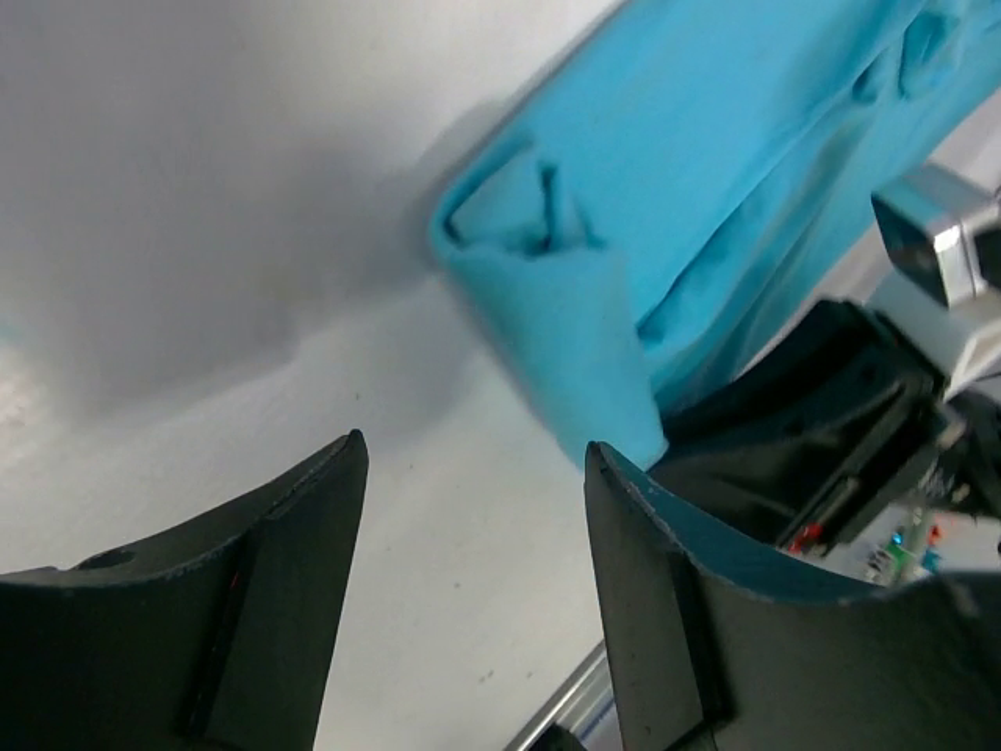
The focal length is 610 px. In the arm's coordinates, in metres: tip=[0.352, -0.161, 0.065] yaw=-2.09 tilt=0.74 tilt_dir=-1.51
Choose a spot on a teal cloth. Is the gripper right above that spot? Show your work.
Teal cloth: at (642, 227)
Going straight down, the gripper lands at: (368, 365)
Offset right in the picture ~ 0.114 m
Offset up in the picture ~ 0.027 m
Picture right, in the arm's axes = (cos(yaw), sin(yaw)) = (cos(-2.09), sin(-2.09)) = (-0.496, -0.868)
Picture up, in the arm's axes = (-sin(yaw), cos(yaw)) = (0.868, -0.496)
Move = offset right * picture right + offset up * picture up = 0.114 * (-0.496, -0.868) + 0.027 * (0.868, -0.496) = (-0.033, -0.112) m
Target = tip + move = (0.352, -0.161) + (-0.033, -0.112) = (0.319, -0.273) m
Distance to move = sqrt((-0.033)**2 + (-0.112)**2) = 0.117 m
Lined up (within 0.02 m)? 0.117 >= 0.02, so no
